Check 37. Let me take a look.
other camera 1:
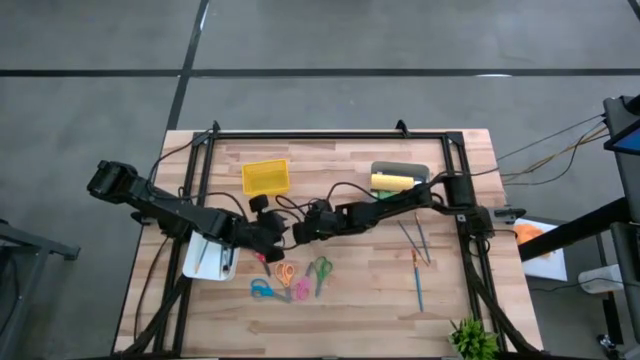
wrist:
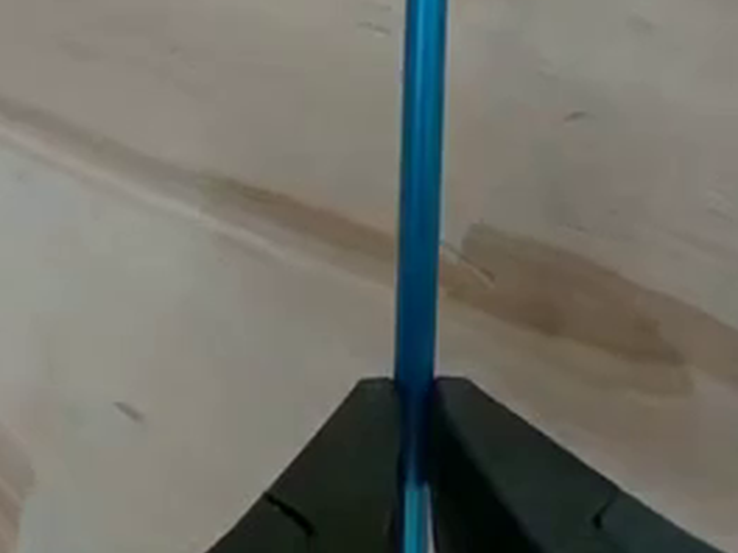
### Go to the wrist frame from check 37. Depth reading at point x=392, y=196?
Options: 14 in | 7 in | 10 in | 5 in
5 in

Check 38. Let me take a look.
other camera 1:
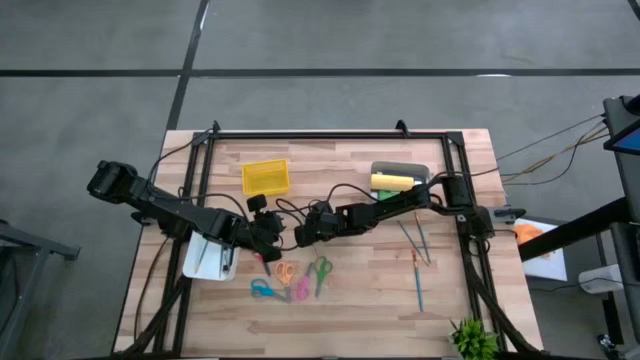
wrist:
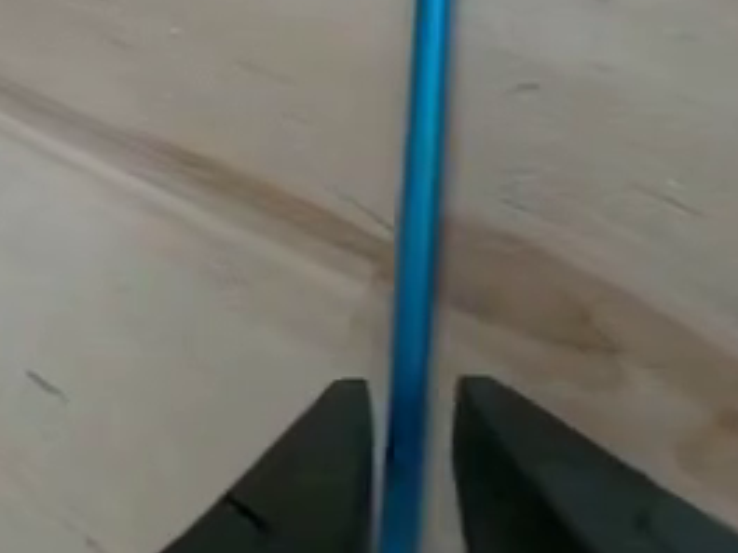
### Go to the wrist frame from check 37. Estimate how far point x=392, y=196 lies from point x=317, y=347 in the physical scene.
1 in

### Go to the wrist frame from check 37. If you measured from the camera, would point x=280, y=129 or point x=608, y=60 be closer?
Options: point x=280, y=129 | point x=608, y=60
point x=608, y=60

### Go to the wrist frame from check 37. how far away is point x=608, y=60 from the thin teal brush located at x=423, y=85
1 in

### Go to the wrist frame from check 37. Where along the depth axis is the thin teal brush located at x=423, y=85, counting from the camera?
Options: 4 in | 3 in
4 in

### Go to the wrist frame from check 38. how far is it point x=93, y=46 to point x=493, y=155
3 in

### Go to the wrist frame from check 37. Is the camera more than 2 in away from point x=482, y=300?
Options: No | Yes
Yes

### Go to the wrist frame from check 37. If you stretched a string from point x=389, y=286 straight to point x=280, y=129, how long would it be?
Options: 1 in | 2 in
1 in

